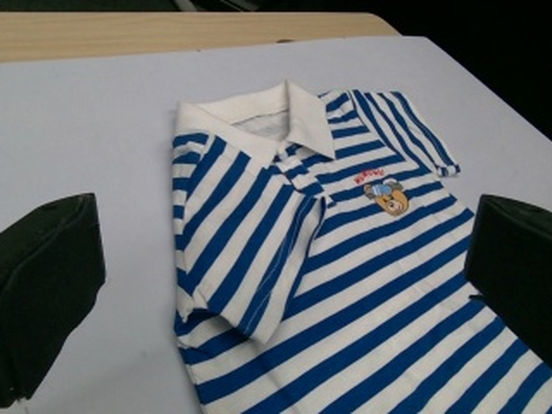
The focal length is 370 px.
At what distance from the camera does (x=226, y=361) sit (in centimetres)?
18.3

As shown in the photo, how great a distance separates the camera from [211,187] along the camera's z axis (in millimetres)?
231

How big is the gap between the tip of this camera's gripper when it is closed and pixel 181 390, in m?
0.110

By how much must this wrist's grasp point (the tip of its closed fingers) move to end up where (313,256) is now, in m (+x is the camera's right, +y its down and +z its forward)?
(0.018, 0.026, 0.132)

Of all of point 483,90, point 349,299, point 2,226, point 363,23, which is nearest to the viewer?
point 2,226

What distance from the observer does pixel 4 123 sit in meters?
0.224

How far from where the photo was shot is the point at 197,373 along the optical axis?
0.174m

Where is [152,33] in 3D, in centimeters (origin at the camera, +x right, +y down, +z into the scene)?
(-12.5, -17.6, 37.1)

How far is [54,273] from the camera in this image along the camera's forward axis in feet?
0.227

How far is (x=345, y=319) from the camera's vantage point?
0.736 ft

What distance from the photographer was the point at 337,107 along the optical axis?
13.85 inches

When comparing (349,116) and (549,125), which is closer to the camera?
(349,116)

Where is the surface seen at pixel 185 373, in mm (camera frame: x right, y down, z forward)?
(-43, 80, 176)

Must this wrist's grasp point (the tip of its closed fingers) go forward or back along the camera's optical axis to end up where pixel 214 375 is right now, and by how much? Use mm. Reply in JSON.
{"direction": "forward", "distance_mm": 64}

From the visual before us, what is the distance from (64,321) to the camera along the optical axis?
73 millimetres

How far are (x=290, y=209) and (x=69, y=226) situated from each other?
190 millimetres

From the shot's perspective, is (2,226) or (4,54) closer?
(2,226)

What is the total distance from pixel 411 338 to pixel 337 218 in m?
0.091

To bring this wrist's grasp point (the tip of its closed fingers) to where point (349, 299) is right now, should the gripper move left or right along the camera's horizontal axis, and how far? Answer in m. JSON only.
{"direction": "right", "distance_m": 0.040}

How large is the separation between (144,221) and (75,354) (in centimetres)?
8.0

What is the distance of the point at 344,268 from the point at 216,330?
0.318ft

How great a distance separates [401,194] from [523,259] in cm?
24.2

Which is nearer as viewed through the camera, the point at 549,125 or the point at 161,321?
the point at 161,321

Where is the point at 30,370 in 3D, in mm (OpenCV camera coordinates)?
(-43, 28, 62)

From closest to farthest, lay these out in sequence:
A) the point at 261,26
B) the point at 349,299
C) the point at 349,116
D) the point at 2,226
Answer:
the point at 2,226 → the point at 349,299 → the point at 349,116 → the point at 261,26

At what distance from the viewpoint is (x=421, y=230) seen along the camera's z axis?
294mm

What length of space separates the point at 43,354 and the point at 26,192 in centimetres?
17.1
